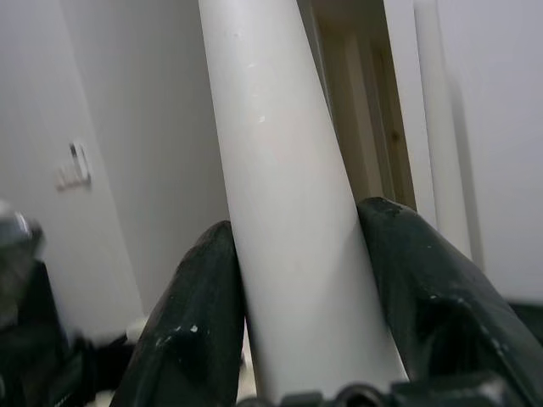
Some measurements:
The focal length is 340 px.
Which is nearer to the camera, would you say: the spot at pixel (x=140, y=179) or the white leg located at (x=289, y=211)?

The white leg located at (x=289, y=211)

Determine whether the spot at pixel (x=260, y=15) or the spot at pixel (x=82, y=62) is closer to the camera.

The spot at pixel (x=260, y=15)

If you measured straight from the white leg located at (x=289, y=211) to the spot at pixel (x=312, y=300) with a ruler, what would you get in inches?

Roughly 0.8 inches

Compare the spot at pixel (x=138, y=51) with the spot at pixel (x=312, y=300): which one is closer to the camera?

The spot at pixel (x=312, y=300)

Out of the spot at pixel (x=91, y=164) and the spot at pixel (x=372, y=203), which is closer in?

The spot at pixel (x=372, y=203)

